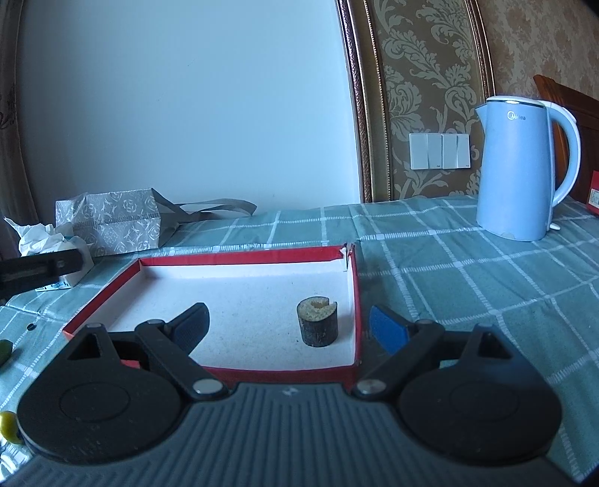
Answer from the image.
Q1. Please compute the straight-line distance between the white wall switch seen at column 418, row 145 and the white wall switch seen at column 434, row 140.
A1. Around 1.8 inches

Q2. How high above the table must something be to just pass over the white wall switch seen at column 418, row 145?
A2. Around 5.2 inches

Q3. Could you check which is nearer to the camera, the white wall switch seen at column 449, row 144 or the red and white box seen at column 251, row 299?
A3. The red and white box

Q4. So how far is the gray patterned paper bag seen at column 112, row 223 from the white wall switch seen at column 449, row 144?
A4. Around 30.8 inches

